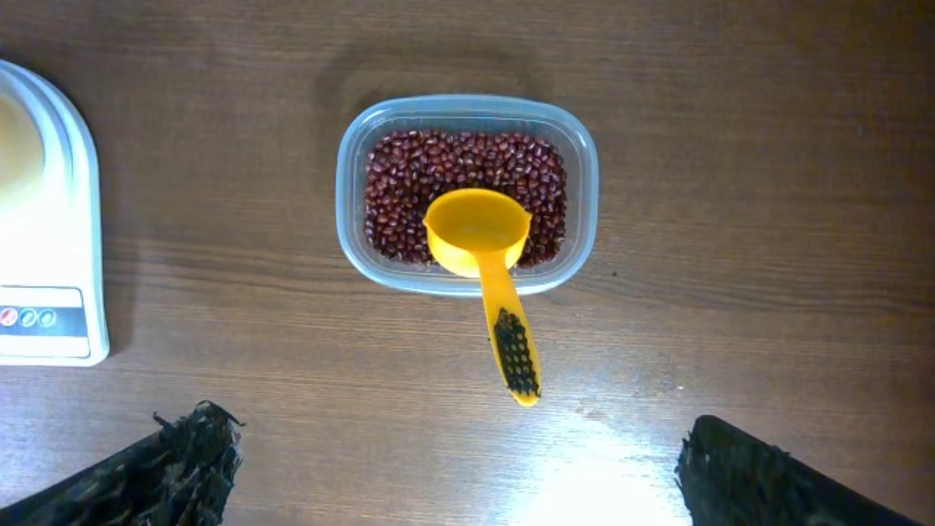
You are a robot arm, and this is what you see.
<question>Tell me how much farther the gripper must advance to line up with the bowl at (488, 114). [m] No need to be exact.</question>
<answer>0.24 m</answer>
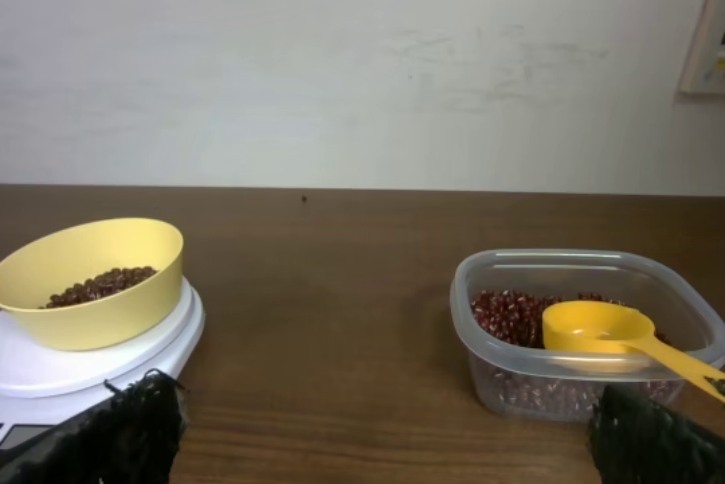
<question>Tell me how much farther the gripper must advance to line up with the small round pale-yellow plastic bowl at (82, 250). [m] No need to be exact.</question>
<answer>0.24 m</answer>
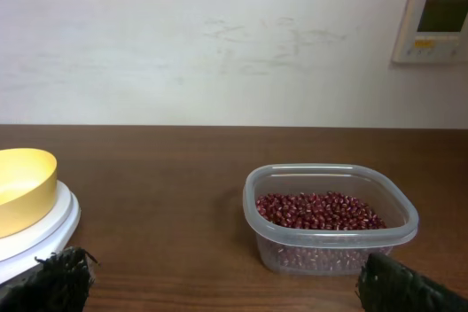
<question>Tell me how much farther the gripper must advance to line up with the pale-yellow bowl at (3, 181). [m] No need to be exact.</question>
<answer>0.23 m</answer>
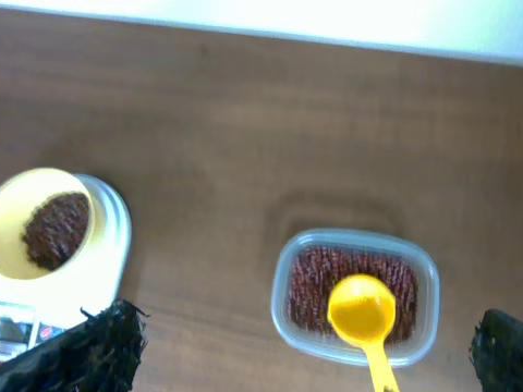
<question>Tell me how much farther the gripper must advance to line up with the yellow scoop. [m] No need to be exact.</question>
<answer>0.20 m</answer>
